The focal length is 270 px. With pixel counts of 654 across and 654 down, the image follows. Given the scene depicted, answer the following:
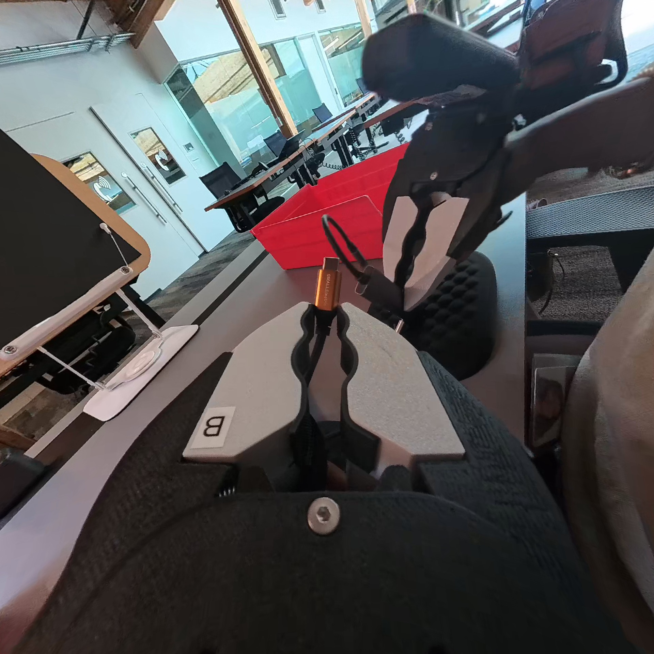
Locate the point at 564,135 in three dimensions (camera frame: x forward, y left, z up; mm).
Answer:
(205, -177, 143)

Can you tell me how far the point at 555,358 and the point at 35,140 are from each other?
5.489 meters

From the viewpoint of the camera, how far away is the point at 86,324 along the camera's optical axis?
145.7 cm

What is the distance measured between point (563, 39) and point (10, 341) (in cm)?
229.4

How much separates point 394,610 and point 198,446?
0.051 metres

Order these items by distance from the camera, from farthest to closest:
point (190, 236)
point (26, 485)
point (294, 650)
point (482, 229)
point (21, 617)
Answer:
point (190, 236)
point (26, 485)
point (21, 617)
point (482, 229)
point (294, 650)

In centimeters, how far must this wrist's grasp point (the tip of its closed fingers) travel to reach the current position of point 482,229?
13.5

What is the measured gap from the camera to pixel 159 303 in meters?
3.976

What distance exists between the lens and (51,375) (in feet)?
5.693

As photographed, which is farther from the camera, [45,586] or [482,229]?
[45,586]

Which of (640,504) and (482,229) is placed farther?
(482,229)

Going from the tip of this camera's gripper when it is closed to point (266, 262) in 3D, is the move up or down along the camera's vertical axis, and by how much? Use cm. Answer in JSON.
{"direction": "up", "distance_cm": 16.0}

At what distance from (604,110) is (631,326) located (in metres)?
0.159

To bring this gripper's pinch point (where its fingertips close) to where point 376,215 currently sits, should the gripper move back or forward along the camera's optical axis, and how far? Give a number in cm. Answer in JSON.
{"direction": "forward", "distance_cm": 21.6}

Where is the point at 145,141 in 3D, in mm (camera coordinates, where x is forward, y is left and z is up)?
(4387, 2900, 2960)

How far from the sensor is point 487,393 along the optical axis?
0.668 ft

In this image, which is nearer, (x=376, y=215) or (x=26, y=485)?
(x=376, y=215)

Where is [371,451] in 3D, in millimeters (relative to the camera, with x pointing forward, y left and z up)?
(71, -12, -32)

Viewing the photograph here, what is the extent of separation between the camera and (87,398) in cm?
56.9

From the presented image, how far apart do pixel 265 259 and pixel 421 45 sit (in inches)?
24.18

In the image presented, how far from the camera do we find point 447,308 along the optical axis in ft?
0.852

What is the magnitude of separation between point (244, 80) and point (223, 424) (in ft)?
21.876

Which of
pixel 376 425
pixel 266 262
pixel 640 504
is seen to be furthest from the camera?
pixel 266 262

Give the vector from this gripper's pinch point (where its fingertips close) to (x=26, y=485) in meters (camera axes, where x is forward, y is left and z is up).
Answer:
(0.242, 0.434, -0.234)

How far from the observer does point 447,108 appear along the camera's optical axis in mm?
200

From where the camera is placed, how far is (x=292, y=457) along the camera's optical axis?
0.197ft

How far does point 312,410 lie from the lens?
26.9 cm
